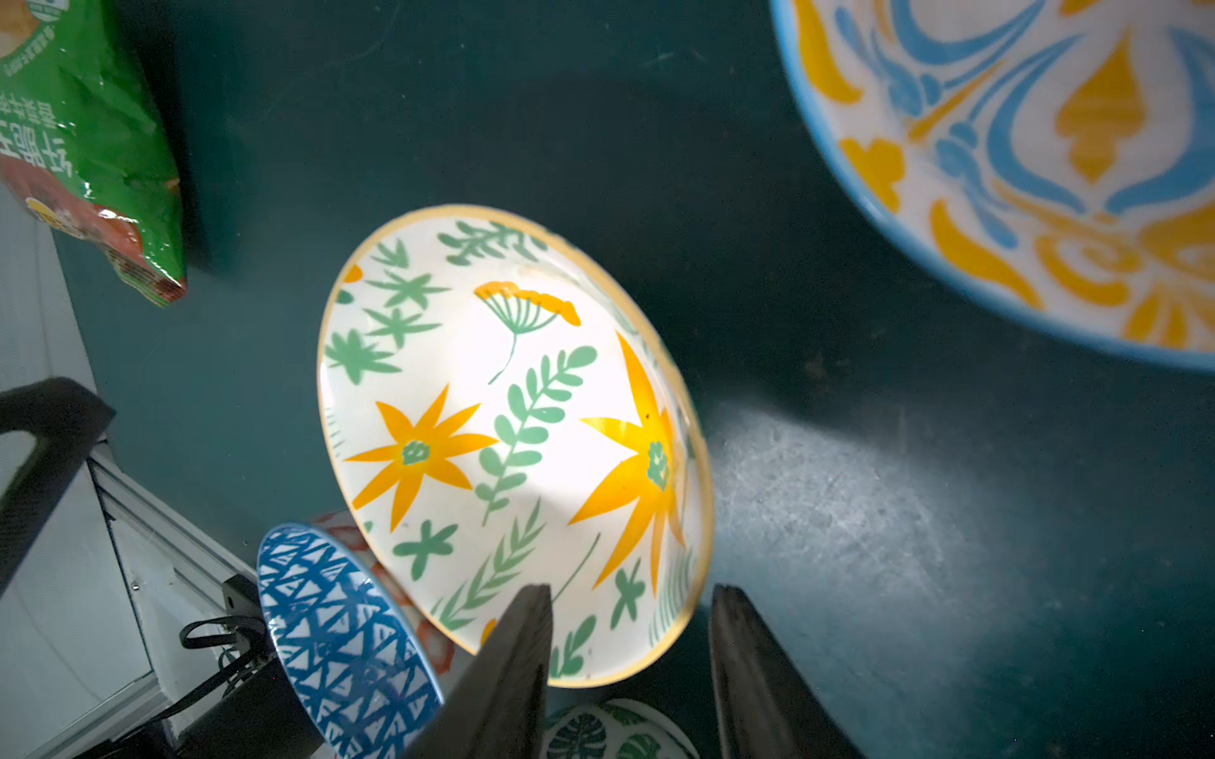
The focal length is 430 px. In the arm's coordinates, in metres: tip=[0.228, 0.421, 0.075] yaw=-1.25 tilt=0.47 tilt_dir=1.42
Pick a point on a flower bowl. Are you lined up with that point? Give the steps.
Flower bowl: pixel (500, 427)
Spot straight below the gripper: (650, 553)
Offset right in the picture ≈ -0.064 m
Offset up in the picture ≈ 0.017 m
Picture right, in the arm's axes = (cos(yaw), sin(yaw)) = (cos(-1.25), sin(-1.25)) = (0.315, -0.949)
Picture up, in the arm's axes = (-sin(yaw), cos(yaw)) = (0.949, 0.315)
Move = offset right · picture right + offset up · picture up = -0.064 · (0.315, -0.949) + 0.017 · (0.949, 0.315) = (-0.004, 0.066) m
New position = tip + move = (0.228, 0.421) + (-0.004, 0.066) = (0.224, 0.487) m
Length of the move = √((-0.004)² + 0.066²) = 0.066 m
Lined up (within 0.02 m)? 0.066 ≥ 0.02, so no
